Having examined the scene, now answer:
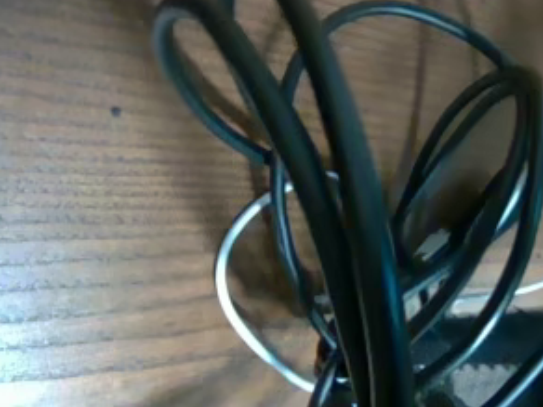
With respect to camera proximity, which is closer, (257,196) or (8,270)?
(8,270)

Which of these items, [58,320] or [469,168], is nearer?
[58,320]

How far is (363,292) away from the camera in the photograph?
0.256 feet

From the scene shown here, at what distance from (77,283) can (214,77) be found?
69mm

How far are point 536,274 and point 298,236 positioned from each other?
19.7 centimetres

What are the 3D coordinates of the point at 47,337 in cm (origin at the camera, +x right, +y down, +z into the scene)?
(-5.9, 3.6, 17.6)

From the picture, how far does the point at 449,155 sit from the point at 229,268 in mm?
104

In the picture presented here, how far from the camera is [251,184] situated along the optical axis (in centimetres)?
20.1

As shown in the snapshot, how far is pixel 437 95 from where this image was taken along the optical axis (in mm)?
241

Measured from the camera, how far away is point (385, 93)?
224 millimetres

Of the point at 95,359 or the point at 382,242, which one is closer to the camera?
the point at 382,242

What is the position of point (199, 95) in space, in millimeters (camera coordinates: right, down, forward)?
(-19, -30, 175)

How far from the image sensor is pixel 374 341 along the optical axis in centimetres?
7.7

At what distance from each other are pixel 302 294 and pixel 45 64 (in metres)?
0.110

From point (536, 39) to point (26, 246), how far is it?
0.763 feet

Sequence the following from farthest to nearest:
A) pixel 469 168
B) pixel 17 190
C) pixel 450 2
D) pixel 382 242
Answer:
pixel 469 168, pixel 450 2, pixel 17 190, pixel 382 242

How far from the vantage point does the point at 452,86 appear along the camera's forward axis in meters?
0.245

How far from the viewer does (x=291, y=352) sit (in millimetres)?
236

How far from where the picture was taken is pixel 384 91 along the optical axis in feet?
0.730

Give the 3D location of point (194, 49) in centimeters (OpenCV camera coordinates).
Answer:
(-2.0, -4.3, 17.5)

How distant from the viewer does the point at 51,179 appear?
0.163m

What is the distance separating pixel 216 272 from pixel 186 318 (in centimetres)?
1.7

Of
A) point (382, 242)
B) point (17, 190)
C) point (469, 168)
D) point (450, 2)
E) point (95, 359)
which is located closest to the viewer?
point (382, 242)
